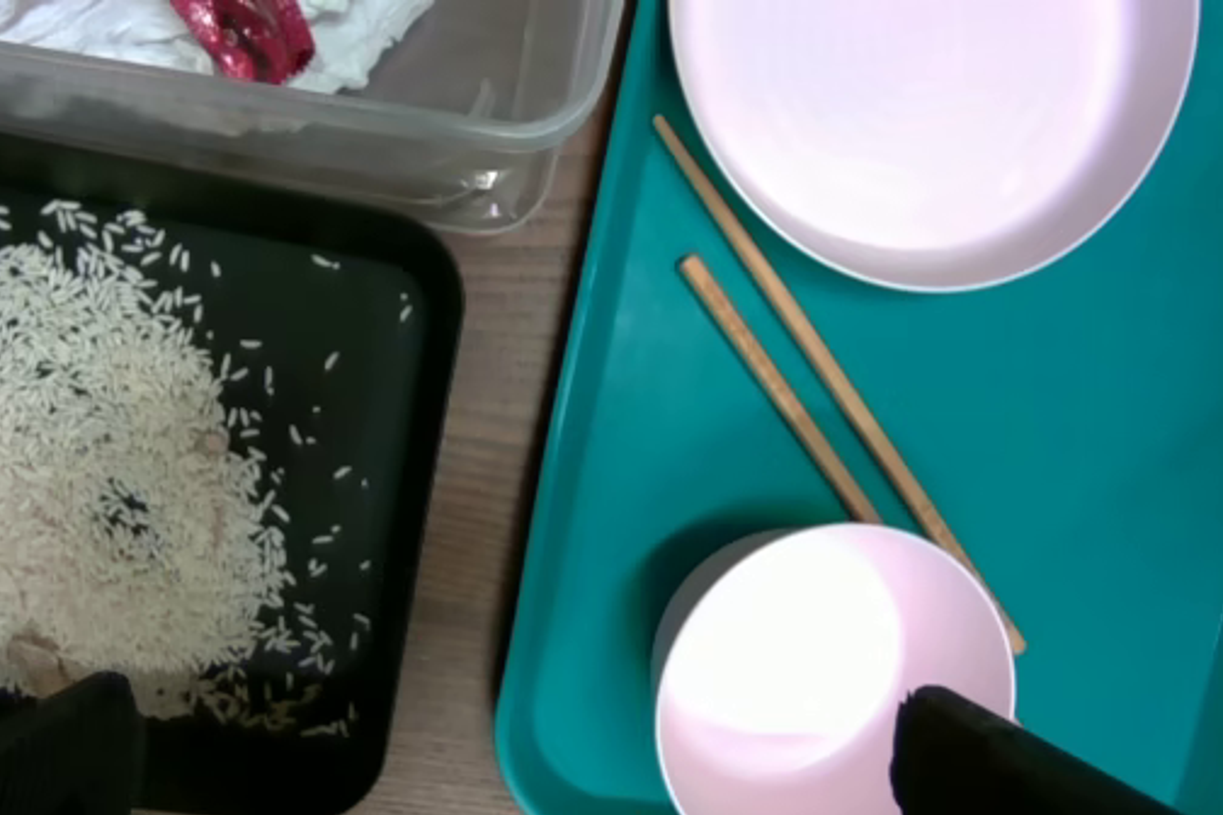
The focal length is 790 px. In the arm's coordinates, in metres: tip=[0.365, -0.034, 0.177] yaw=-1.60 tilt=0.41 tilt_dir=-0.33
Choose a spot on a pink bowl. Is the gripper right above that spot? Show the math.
Pink bowl: pixel (828, 617)
Going straight down, the gripper lands at: (450, 499)
Gap right in the picture ≈ 0.138 m
Gap up in the picture ≈ -0.043 m
Picture right, in the arm's axes = (cos(yaw), sin(yaw)) = (cos(-1.60), sin(-1.60)) = (-0.029, -1.000)
Picture up, in the arm's axes = (-sin(yaw), cos(yaw)) = (1.000, -0.029)
Move = gap right × picture right + gap up × picture up = 0.138 × (-0.029, -1.000) + (-0.043) × (1.000, -0.029) = (-0.047, -0.137) m
Target = tip + move = (0.365, -0.034) + (-0.047, -0.137) = (0.318, -0.171) m
Length of the move = √((-0.047)² + (-0.137)²) = 0.145 m
Lined up (within 0.02 m)? 0.145 ≥ 0.02, so no
